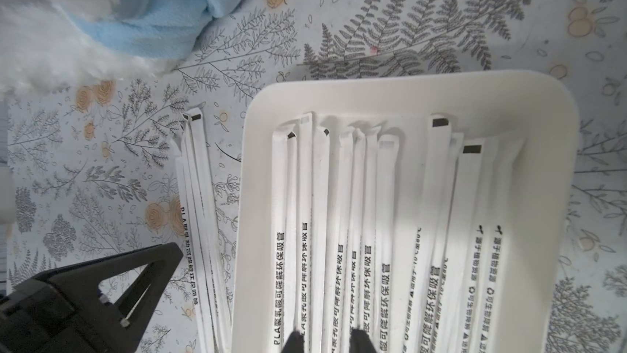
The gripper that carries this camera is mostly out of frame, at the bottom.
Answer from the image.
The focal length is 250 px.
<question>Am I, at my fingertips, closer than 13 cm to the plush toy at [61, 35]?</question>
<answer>No.</answer>
